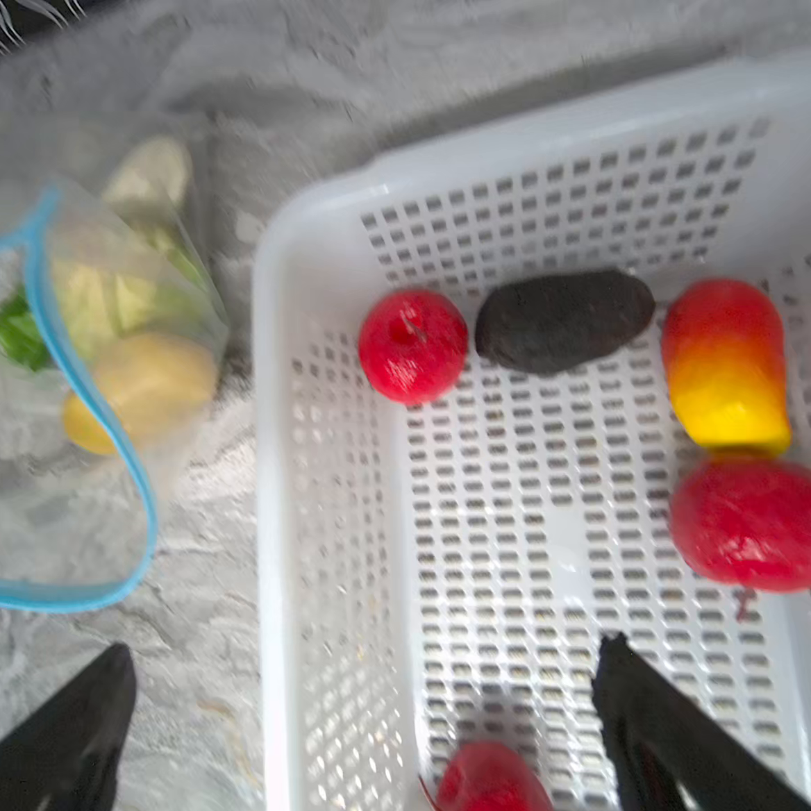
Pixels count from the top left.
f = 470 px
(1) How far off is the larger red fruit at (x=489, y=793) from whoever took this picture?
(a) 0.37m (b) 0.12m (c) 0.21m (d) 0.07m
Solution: c
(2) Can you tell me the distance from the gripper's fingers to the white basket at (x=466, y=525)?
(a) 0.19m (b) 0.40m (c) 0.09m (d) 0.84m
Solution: a
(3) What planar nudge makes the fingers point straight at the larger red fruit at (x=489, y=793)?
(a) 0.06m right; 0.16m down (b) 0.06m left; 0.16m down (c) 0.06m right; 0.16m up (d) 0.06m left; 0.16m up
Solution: a
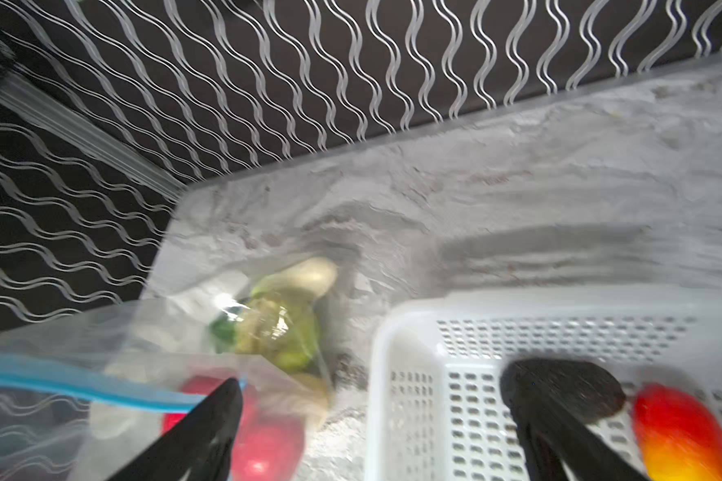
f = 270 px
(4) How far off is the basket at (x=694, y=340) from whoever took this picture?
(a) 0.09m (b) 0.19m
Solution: b
